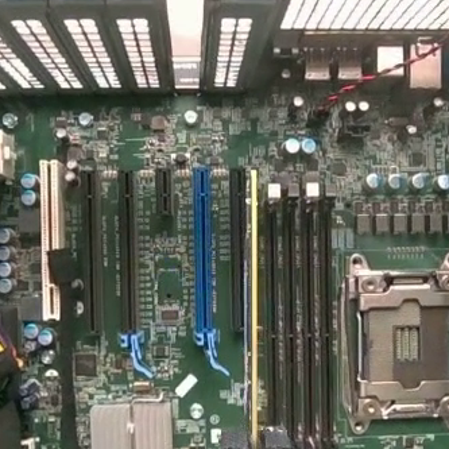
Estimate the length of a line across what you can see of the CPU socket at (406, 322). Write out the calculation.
True size ≈ 8.3 cm
Opposite edges: (405, 271), (408, 417)
Size in the image = sqrt((408 - 405)^2 + (417 - 271)^2) = 146 px
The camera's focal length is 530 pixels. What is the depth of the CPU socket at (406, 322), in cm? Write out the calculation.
Depth = focal length * true size / size in the image = 530 * 8.3 / 146 = 30.1 cm
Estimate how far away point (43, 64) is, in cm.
24.7
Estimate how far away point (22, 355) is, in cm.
29.6
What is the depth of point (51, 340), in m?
0.290
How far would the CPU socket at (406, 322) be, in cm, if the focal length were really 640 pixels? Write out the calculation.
Depth = focal length * true size / size in the image = 640 * 8.3 / 146 = 36.4 cm
